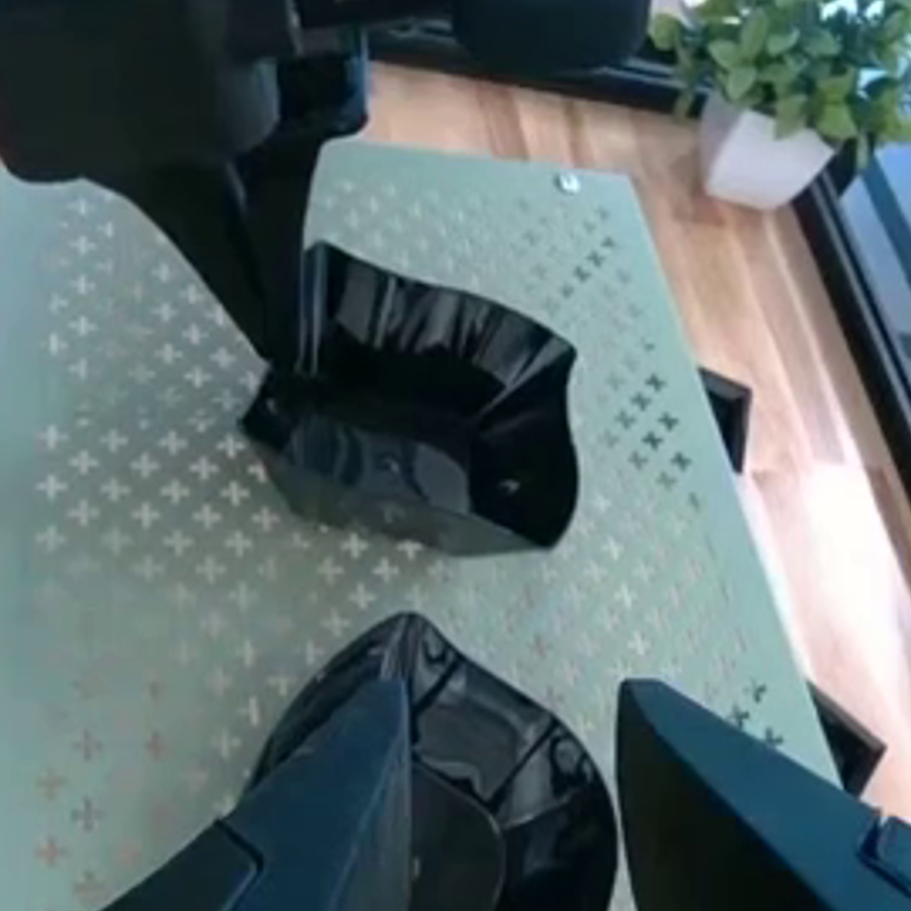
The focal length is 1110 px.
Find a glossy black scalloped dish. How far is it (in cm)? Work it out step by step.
Position in the image: (413, 430)
Edge pixels: (278, 368), (576, 467)
Apparent span = sqrt((576 - 278)**2 + (467 - 368)**2) = 314 px
Real span ~ 8.4 cm
Depth = focal length * real span / apparent span = 1110 * 8.4 / 314 = 29.7 cm
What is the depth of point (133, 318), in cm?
32.2
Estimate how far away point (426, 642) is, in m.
0.268
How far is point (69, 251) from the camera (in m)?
0.328
